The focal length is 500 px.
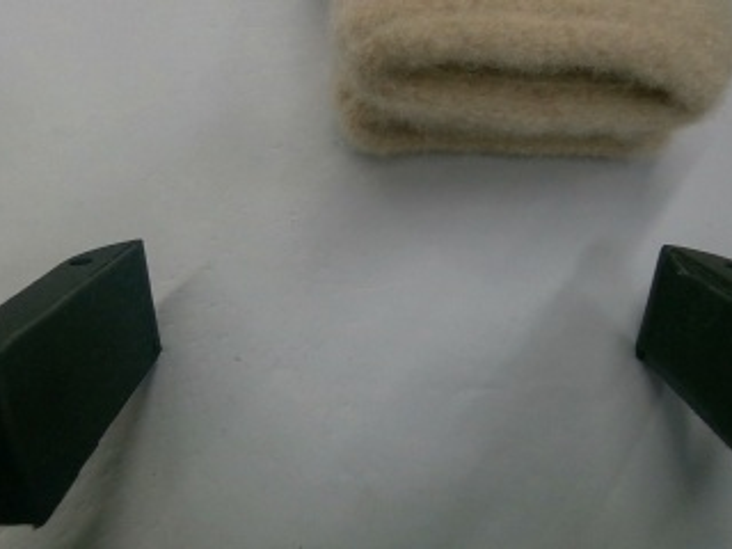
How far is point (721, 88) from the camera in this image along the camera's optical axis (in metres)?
0.09

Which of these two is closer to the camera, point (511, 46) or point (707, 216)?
point (511, 46)

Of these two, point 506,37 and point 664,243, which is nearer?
point 506,37

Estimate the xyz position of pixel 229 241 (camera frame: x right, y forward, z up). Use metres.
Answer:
(-0.029, 0.106, 0.007)

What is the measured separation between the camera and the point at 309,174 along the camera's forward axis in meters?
0.11

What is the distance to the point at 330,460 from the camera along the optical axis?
0.291 feet

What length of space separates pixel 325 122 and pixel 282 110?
1.1 centimetres

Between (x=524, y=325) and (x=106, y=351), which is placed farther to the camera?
(x=524, y=325)

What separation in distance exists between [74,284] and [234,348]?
1.36 inches

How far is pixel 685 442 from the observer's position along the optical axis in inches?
3.56

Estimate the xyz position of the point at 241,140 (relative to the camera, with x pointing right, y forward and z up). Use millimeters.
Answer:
(-29, 116, 31)

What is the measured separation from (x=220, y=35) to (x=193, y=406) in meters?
0.10

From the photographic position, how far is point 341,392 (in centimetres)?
9.4

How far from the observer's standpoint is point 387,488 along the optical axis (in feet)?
0.28

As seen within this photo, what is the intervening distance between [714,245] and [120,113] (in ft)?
0.46

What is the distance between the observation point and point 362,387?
0.09 m

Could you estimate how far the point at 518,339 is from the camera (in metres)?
0.10

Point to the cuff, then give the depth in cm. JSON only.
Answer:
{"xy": [531, 76], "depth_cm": 8.8}
